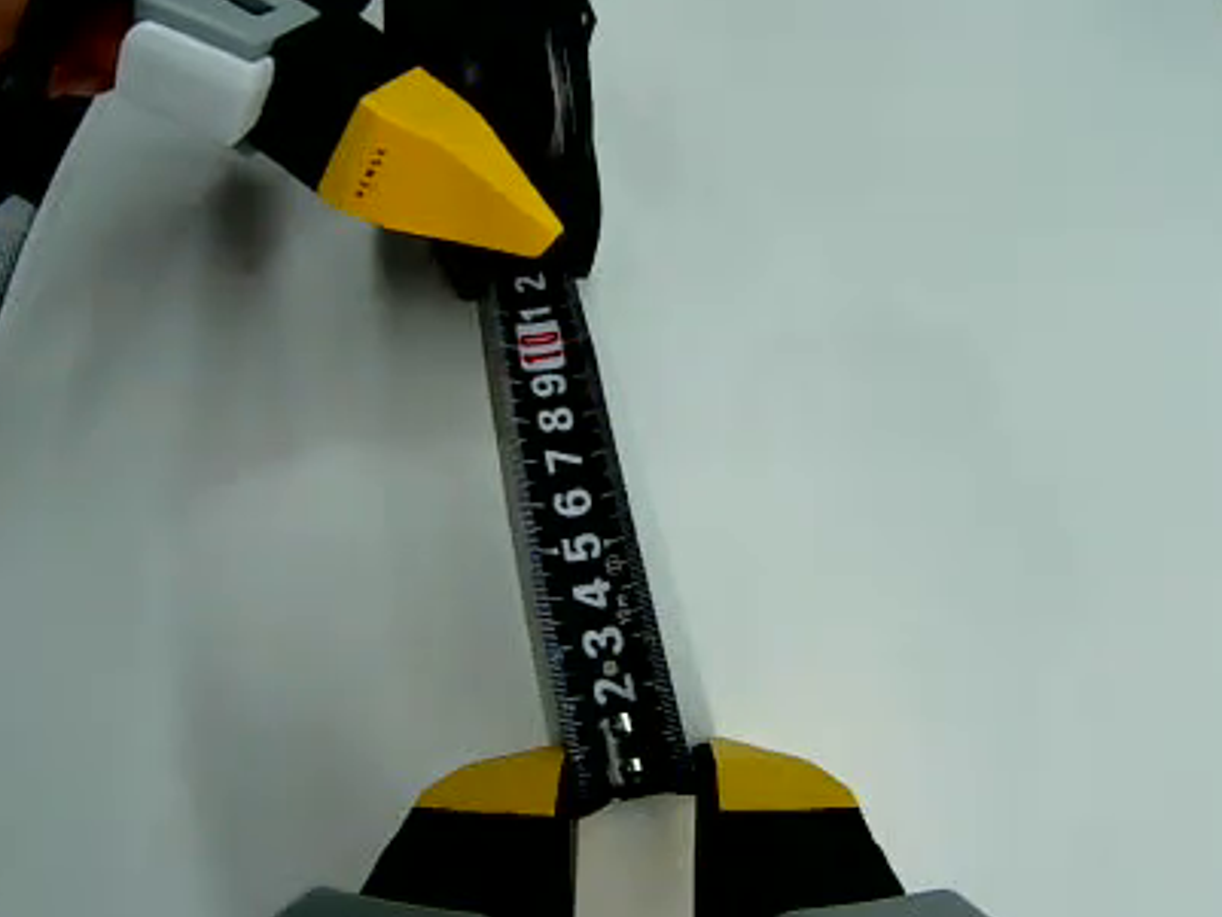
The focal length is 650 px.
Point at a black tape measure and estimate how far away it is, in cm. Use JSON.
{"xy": [583, 577], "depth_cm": 12.1}
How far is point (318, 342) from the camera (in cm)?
16.7
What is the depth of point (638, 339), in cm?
16.7
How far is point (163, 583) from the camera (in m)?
0.138
